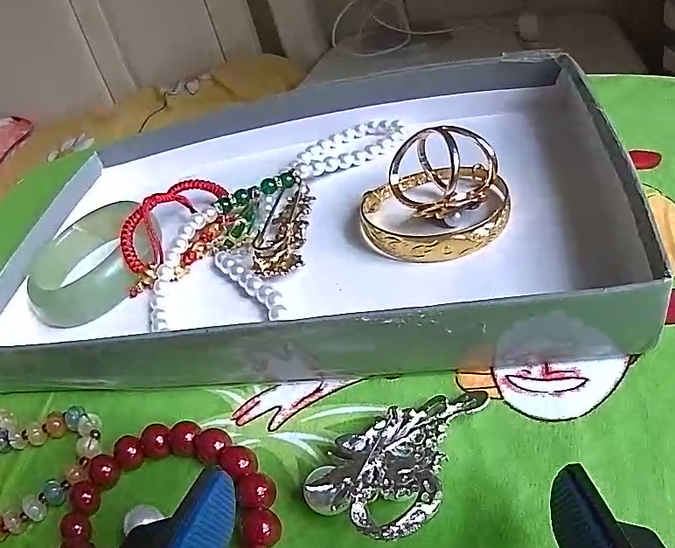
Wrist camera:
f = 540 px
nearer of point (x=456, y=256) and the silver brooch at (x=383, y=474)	the silver brooch at (x=383, y=474)
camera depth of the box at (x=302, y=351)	162 mm
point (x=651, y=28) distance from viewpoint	780 mm
